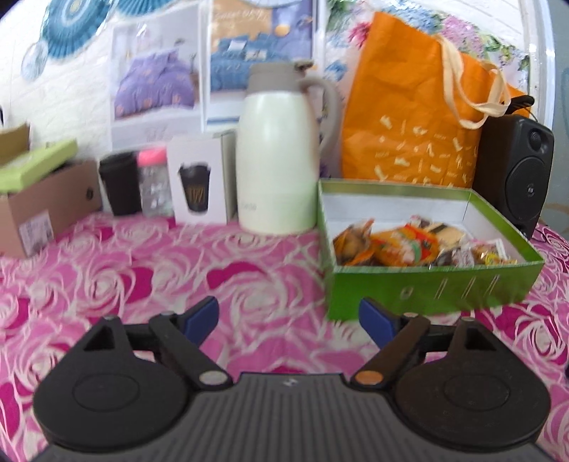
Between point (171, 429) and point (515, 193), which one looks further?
point (515, 193)

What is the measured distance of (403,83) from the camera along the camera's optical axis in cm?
32.8

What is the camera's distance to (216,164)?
381 millimetres

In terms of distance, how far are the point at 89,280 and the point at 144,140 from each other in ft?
0.98

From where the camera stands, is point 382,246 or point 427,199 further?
point 427,199

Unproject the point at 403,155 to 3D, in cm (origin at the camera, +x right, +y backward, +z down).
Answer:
(17.7, -38.7, -13.0)

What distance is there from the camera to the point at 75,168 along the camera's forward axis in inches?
15.31

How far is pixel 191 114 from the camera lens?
0.42m

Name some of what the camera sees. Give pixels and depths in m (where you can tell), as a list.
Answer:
- cream jug (274, 160): 0.352 m
- orange bag (409, 117): 0.364 m
- pink rose cloth (142, 270): 0.293 m
- brown carton (46, 210)

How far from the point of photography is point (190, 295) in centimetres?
26.2

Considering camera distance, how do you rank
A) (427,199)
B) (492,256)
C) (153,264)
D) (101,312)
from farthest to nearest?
(427,199) → (153,264) → (492,256) → (101,312)

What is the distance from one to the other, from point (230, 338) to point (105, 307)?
0.500ft

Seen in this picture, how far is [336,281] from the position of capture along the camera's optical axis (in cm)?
22.0

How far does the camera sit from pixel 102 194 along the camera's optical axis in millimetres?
491

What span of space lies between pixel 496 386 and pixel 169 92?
547mm

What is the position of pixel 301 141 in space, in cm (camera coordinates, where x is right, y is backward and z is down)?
(1.1, -35.0, -13.0)

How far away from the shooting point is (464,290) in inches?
8.95

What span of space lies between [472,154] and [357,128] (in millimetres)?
248
